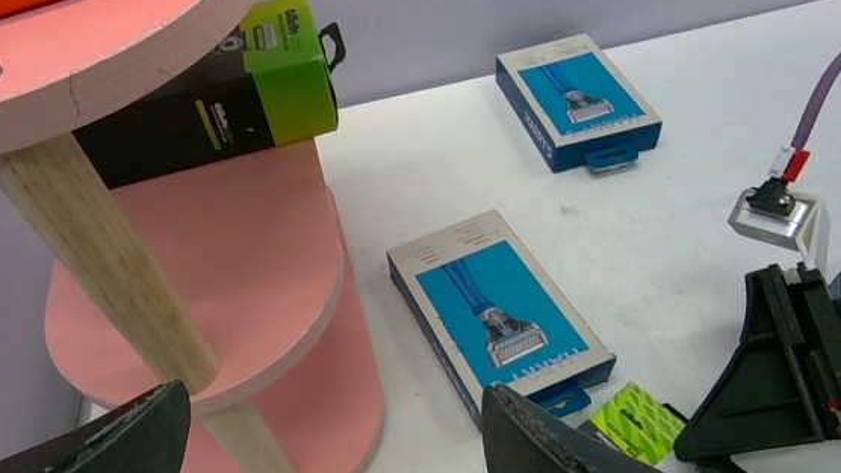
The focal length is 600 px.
Question: If the robot pushed the black-and-lime pack near (257, 92) sideways toward the wooden post near (49, 179), would it push to the left or right, as seen by the camera? Answer in JSON.
Answer: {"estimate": "left"}

Question: Which image direction, right or left, takes a centred tool away from the black-and-lime pack near (257, 92)? Answer in JSON.
Answer: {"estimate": "right"}

Question: Which way, right or left, should the wooden post near (49, 179) be pushed, as seen from the camera, to bring it to the middle of the picture? Answer in JSON.
Answer: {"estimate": "right"}

